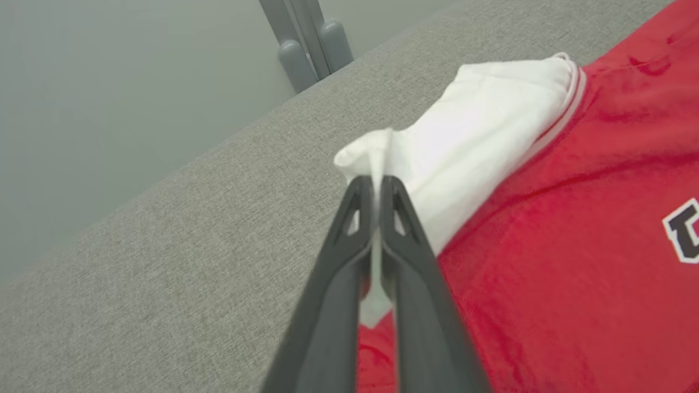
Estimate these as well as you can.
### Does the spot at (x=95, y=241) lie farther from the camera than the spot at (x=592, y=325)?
yes

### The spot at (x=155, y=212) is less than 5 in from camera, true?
no

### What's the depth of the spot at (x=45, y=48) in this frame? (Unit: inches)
15.8 in

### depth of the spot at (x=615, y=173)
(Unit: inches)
7.0 in

